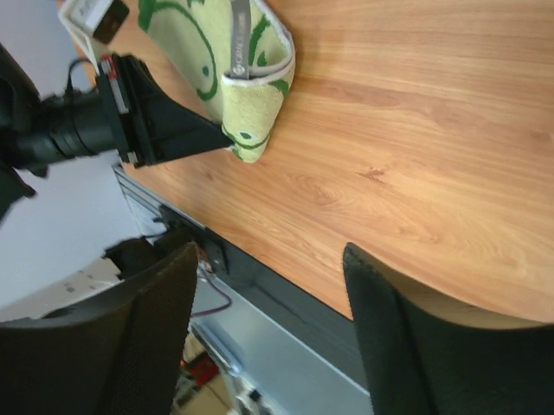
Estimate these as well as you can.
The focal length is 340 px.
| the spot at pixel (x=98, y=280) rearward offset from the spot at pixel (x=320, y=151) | 18.5 centimetres |
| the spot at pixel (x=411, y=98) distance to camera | 21.6 centimetres |
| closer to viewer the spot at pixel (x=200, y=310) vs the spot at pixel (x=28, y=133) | The spot at pixel (x=28, y=133) |
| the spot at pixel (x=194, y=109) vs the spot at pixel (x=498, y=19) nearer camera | The spot at pixel (x=498, y=19) |
